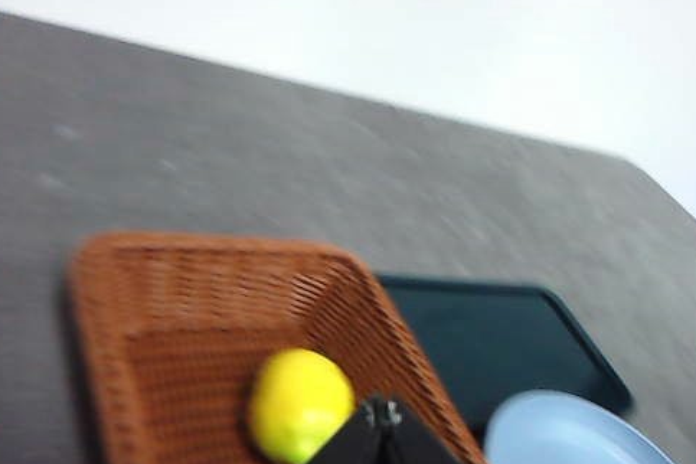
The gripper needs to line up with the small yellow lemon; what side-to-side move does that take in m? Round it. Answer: Close to 0.05m to the left.
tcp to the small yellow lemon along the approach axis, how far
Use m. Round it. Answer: Around 0.19m to go.
